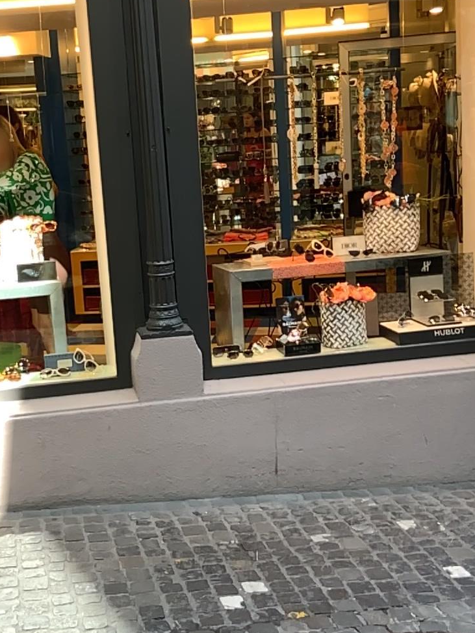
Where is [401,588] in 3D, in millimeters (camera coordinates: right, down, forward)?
(613, 1022, 3922)

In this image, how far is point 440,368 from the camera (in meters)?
4.97

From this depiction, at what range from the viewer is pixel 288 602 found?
379cm

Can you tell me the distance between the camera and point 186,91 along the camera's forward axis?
467cm

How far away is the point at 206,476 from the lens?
4.84 m

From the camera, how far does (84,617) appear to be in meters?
3.67

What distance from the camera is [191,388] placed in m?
4.75

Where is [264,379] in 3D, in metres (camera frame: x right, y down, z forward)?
(0.13, 0.29, 4.88)

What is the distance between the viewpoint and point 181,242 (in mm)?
4636

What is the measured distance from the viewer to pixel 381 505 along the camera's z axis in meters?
4.74

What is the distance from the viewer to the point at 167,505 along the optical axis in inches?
187
